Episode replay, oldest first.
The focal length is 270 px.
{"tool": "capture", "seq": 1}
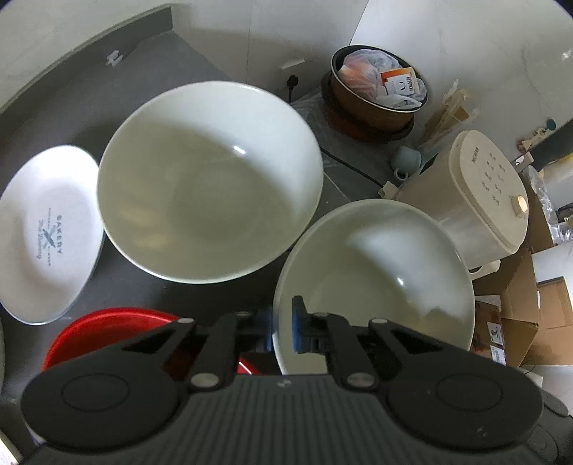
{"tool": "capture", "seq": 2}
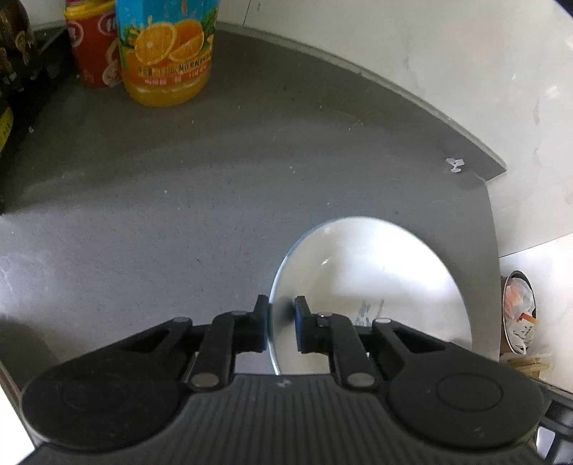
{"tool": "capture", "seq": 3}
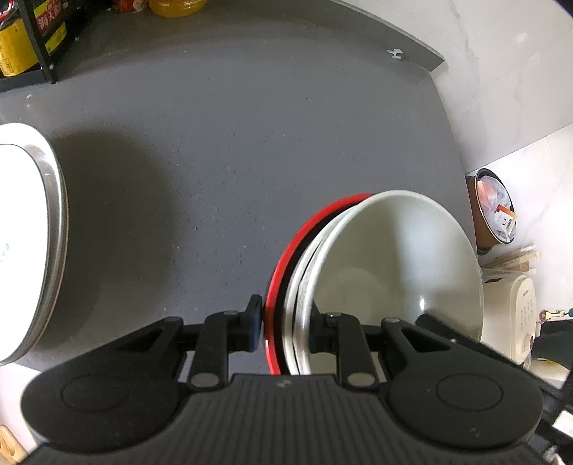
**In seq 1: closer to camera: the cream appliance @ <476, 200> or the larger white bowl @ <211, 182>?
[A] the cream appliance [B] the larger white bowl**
[B] the larger white bowl

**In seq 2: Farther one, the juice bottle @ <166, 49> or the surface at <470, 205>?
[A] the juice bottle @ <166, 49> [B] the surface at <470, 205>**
[B] the surface at <470, 205>

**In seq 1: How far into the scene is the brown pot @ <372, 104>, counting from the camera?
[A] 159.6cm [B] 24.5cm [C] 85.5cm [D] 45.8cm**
[D] 45.8cm

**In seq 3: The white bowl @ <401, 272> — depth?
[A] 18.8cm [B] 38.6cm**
[A] 18.8cm

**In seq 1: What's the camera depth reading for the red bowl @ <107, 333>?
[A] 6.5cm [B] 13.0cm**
[B] 13.0cm

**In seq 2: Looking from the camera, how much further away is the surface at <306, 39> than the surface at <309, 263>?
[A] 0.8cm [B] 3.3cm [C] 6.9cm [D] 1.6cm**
[B] 3.3cm

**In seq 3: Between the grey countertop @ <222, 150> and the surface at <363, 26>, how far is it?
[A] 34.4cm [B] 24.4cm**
[A] 34.4cm

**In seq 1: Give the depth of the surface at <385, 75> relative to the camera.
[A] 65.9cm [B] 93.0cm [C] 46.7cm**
[C] 46.7cm

